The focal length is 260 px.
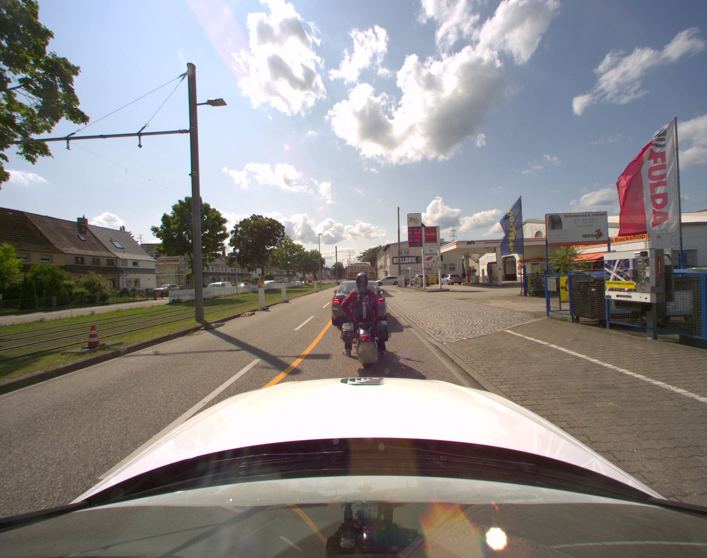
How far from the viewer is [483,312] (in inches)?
388

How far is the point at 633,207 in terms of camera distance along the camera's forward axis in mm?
8804

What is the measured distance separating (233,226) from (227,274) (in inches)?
1138

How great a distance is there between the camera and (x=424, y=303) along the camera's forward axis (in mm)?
14235

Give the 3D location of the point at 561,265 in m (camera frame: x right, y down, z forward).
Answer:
(12.42, -0.73, 16.19)

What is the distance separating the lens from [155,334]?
26.2ft

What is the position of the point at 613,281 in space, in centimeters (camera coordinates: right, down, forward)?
(555, 8, 575)

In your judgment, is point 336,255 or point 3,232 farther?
point 336,255

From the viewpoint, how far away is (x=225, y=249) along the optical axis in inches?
1129

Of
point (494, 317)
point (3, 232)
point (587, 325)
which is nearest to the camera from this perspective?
point (587, 325)

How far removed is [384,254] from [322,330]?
172 feet

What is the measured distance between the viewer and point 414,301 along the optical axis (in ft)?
50.0

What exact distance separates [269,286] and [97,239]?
23.5m

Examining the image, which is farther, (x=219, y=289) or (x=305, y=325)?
(x=219, y=289)

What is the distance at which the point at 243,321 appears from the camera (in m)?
10.5

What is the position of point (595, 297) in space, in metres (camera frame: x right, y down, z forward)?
(5.95, 0.49, 6.63)

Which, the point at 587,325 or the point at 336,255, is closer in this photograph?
the point at 587,325

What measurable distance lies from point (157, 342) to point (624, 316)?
12.5 metres

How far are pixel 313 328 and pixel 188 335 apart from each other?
12.9ft

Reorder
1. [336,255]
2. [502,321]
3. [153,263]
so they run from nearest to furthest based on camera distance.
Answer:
[502,321], [153,263], [336,255]

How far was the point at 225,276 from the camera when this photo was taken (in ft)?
215

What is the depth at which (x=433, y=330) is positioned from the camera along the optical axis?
290 inches

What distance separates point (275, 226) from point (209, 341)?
35.4 metres
